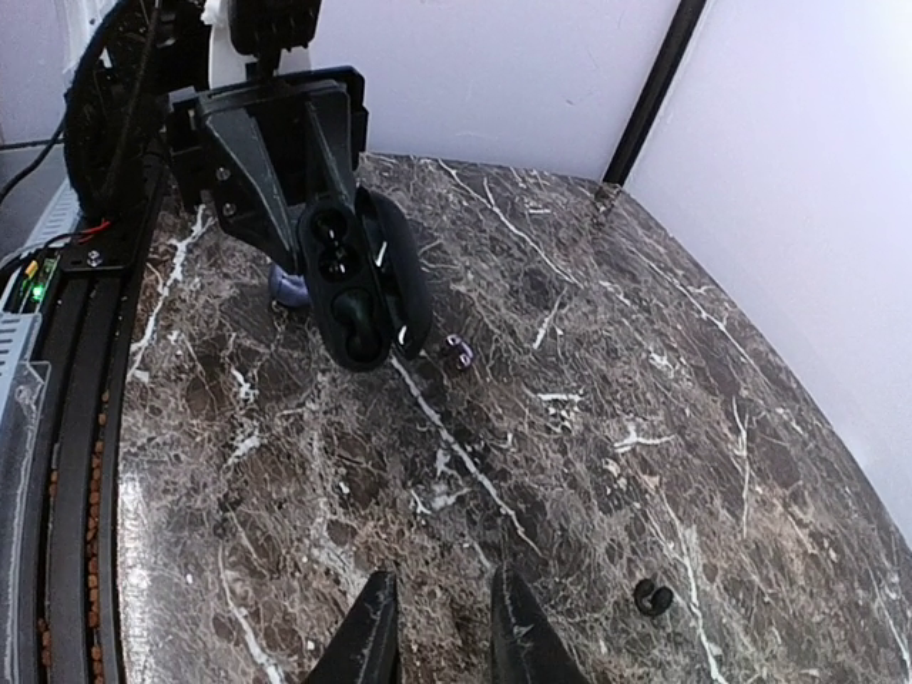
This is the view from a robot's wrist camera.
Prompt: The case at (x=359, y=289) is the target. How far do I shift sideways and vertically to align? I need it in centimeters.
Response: left: 3.1 and up: 2.9

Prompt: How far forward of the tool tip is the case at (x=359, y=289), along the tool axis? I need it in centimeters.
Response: 10.6

